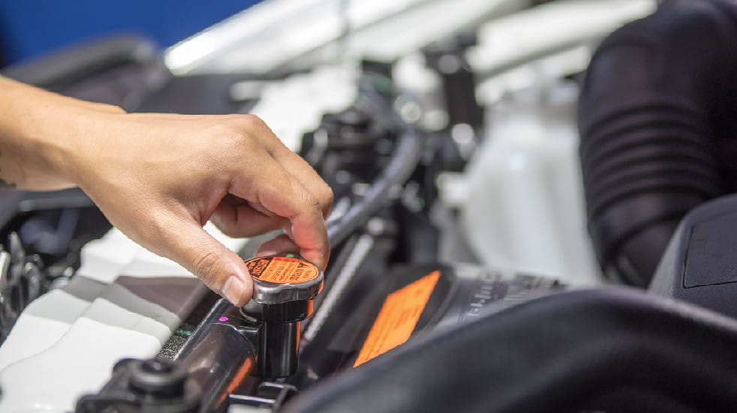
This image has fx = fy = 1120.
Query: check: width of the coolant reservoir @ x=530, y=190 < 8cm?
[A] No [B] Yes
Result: A
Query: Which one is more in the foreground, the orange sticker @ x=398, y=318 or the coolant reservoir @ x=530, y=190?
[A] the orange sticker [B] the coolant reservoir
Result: A
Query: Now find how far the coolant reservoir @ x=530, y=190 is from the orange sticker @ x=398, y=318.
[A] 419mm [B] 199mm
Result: A
